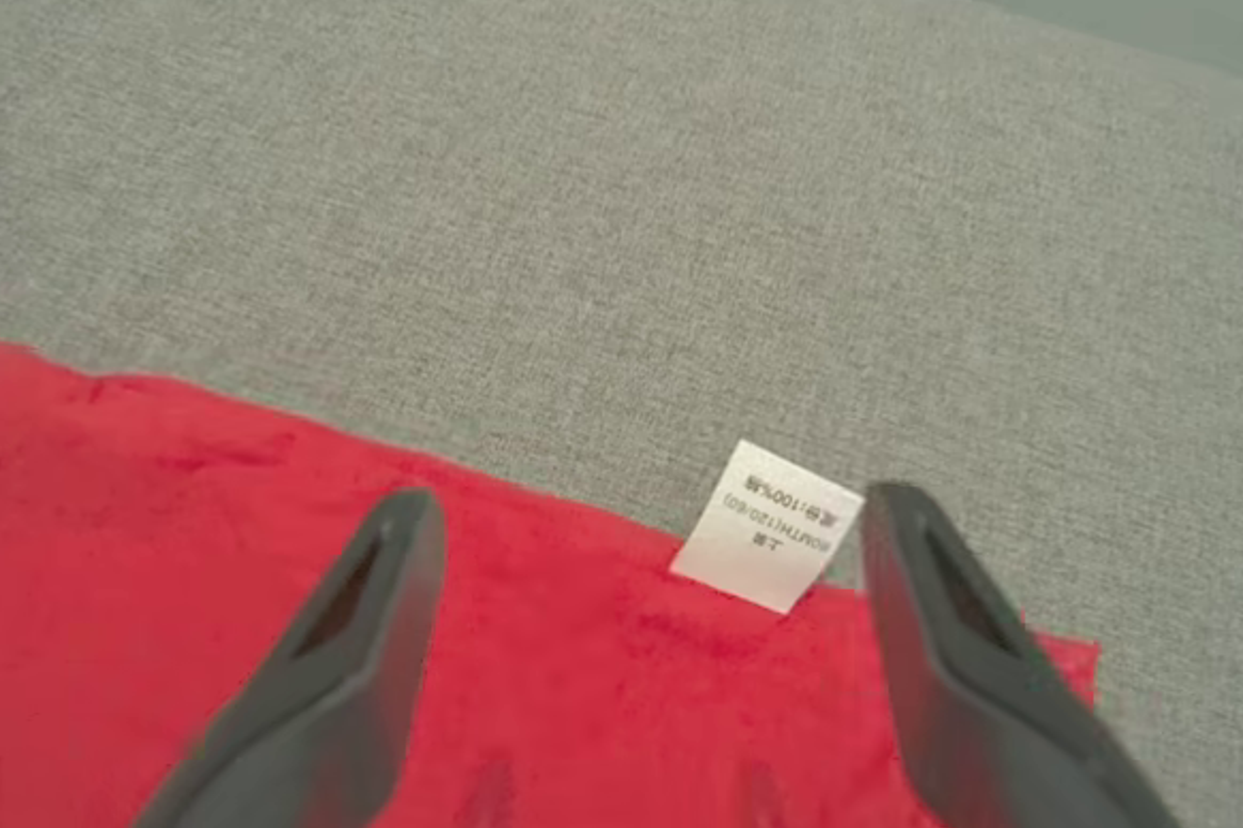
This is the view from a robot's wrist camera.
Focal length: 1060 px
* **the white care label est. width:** 1 inch
